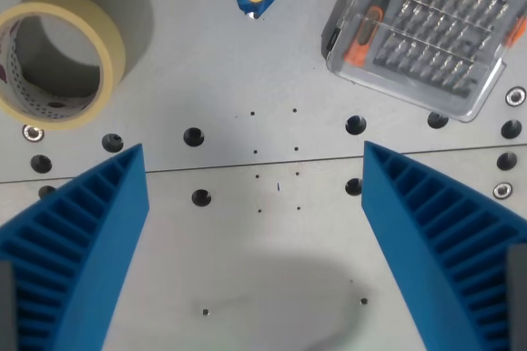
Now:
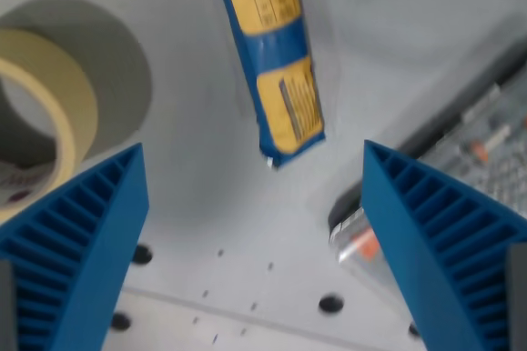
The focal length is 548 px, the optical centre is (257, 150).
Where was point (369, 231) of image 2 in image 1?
[354, 43]
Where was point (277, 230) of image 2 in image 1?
[287, 78]
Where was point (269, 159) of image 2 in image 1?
[250, 14]
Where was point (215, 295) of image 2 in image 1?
[262, 151]
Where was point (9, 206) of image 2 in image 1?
[83, 113]
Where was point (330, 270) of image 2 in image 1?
[341, 93]
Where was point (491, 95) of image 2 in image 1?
out of view
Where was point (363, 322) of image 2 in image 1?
[388, 131]
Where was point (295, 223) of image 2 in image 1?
[298, 66]
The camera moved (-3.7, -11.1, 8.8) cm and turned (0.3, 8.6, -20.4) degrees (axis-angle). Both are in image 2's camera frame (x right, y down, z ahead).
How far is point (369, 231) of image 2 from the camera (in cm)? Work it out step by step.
Match in image 1: (354, 43)
Lens distortion: small
Corrected for the turn = (354, 43) rotated by (-0.3, -8.6, 20.4) degrees = (302, 73)
Shift in y = 73 - 231 = -158 px
Pixels from centre = 73 - 150 = -77 px
Depth = (focal length * move down - pixels from centre * move ahead) / shift = (548 * (-11.1) - (-77) * 8.8) / (-158) = (-6082.8 - (-677.6)) / (-158) = -5405.2 / (-158) = 34.2 cm
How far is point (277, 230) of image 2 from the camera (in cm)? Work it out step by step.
Match in image 1: (287, 78)
Lens distortion: small
Corrected for the turn = (287, 78) rotated by (-0.3, -8.6, 20.4) degrees = (229, 81)
Shift in y = 81 - 230 = -149 px
Pixels from centre = 81 - 150 = -69 px
Depth = (focal length * move down - pixels from centre * move ahead) / shift = (548 * (-11.1) - (-69) * 8.8) / (-149) = (-6082.8 - (-607.2)) / (-149) = -5475.6 / (-149) = 36.7 cm
